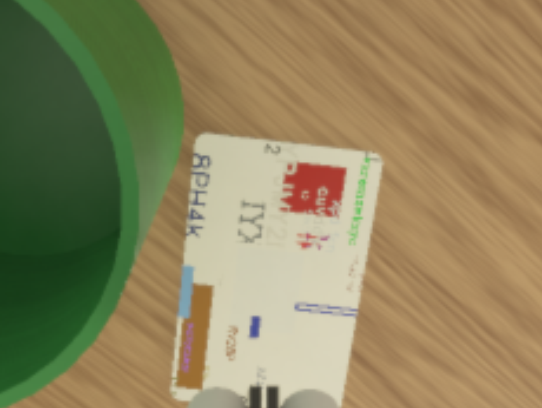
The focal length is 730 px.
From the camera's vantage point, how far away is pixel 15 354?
148mm

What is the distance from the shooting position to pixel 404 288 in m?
0.221

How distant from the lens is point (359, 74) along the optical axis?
20.2cm

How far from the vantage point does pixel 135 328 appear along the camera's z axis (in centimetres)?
22.3

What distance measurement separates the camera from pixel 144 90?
0.473 ft

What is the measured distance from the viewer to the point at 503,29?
7.87 inches

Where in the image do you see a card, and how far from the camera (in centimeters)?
(272, 265), 21.7 centimeters

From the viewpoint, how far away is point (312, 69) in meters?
0.201

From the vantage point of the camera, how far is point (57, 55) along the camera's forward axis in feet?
0.638
